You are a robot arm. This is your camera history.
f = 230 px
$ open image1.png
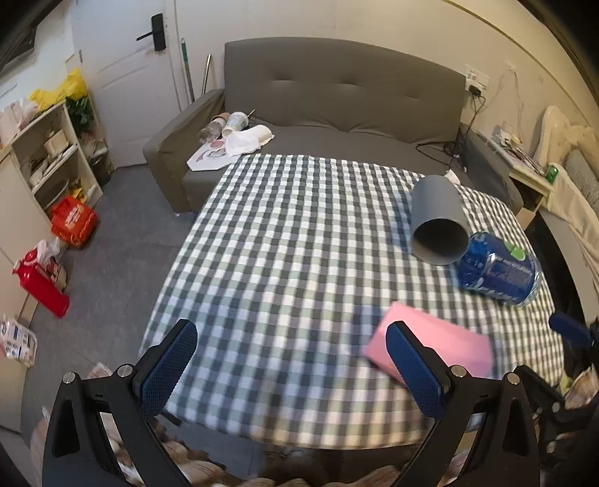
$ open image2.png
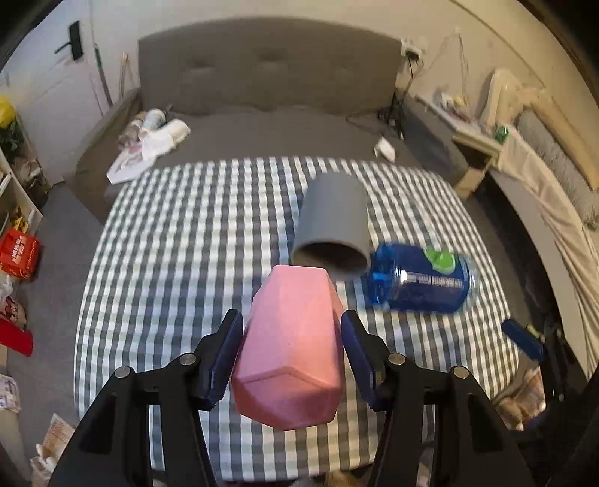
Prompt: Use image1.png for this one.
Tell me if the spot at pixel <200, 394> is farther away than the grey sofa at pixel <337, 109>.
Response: No

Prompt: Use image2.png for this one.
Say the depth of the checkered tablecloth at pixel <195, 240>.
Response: 24.8 cm

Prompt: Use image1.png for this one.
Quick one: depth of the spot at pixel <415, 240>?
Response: 24.5 cm

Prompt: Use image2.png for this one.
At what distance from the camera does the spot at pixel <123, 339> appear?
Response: 17.9 cm

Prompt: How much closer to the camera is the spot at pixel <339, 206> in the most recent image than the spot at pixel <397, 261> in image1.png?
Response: 4.2 cm

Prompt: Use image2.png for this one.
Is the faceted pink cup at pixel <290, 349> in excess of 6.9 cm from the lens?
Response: Yes

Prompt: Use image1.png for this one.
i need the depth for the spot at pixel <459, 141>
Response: 80.6 cm

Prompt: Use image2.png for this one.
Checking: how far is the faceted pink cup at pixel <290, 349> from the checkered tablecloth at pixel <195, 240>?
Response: 19.7 cm

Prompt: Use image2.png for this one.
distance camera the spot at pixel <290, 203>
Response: 28.7 cm

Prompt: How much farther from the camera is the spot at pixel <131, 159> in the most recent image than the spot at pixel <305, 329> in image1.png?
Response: 44.2 cm

